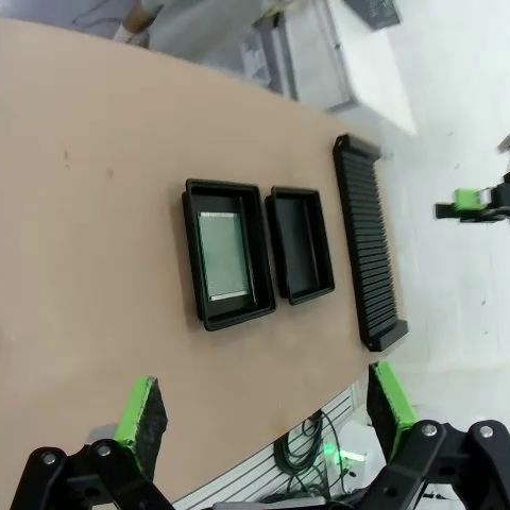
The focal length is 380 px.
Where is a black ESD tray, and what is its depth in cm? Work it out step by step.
Position in the image: (293, 207)
Edges: (291, 189), (308, 300)
Apparent size = √((308 - 291)² + (300 - 189)²) = 112 px
True size ≈ 18.6 cm
Depth = focal length · true size / apparent size = 380 · 18.6 / 112 = 63.1 cm
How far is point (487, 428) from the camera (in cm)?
8.9
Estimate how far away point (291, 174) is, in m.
0.682
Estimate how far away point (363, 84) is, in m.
1.097
